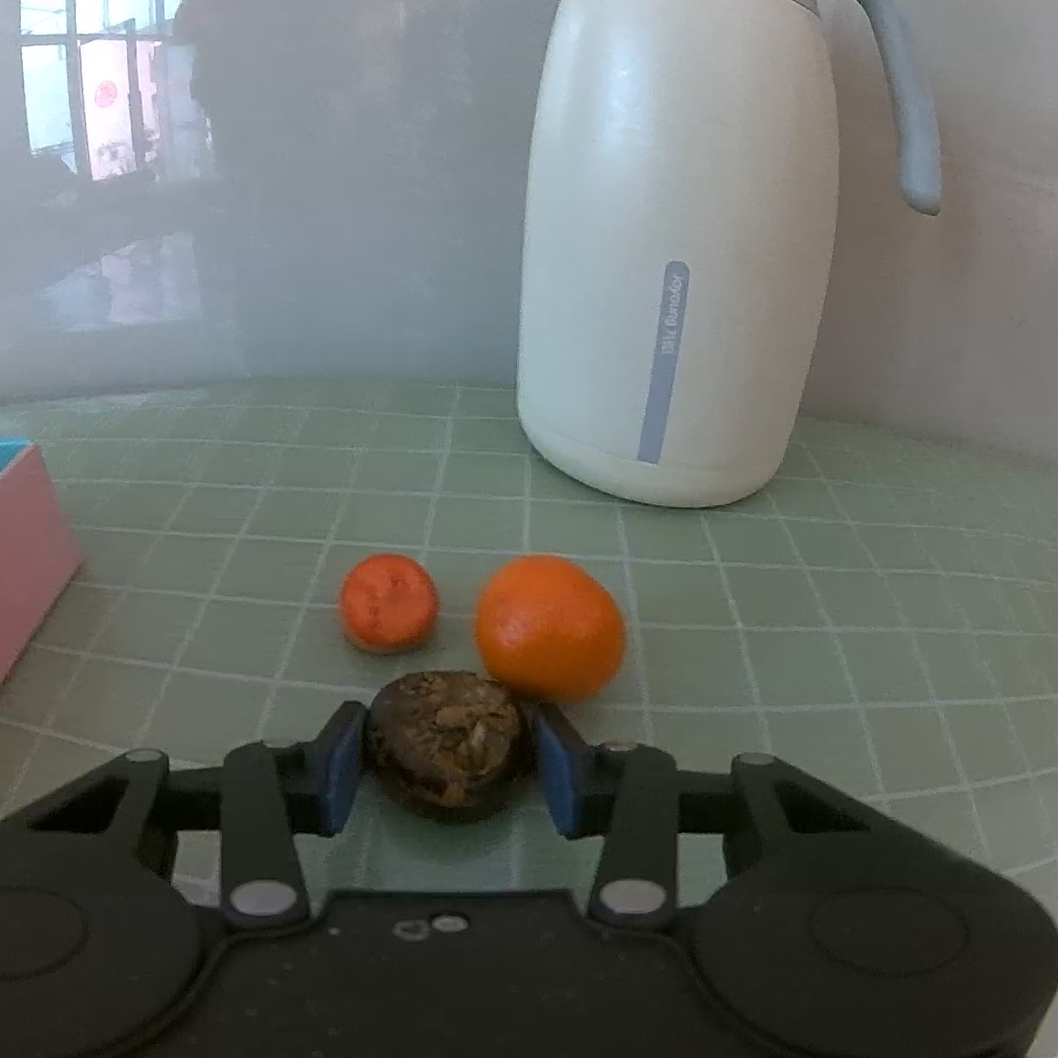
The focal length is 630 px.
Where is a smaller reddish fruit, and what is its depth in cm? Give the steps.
Location: (390, 603)
Edges: (337, 614), (437, 592)
Apparent size = √((437 - 337)² + (614 - 592)²) = 102 px
Physical size ≈ 3.1 cm
Distance from the camera = focal length × physical size / apparent size = 630 × 3.1 / 102 = 19.1 cm
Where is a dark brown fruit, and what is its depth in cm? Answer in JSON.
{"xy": [445, 748], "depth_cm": 12.1}
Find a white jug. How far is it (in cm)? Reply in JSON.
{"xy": [676, 252], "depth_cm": 17.8}
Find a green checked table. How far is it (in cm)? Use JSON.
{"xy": [760, 605], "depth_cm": 20.2}
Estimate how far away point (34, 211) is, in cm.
30.2
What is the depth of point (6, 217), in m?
0.303
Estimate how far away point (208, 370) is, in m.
0.373
